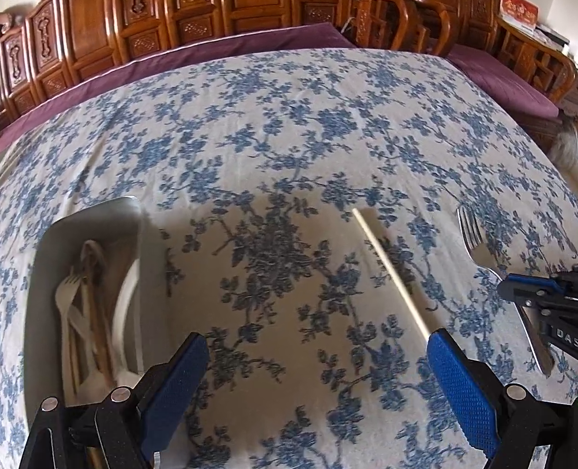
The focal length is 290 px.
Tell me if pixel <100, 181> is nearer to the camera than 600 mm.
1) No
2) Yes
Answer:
2)
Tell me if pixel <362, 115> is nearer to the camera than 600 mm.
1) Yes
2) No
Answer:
1)
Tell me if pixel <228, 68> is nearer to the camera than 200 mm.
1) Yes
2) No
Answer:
2)
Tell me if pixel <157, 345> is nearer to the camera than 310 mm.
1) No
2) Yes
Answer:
2)
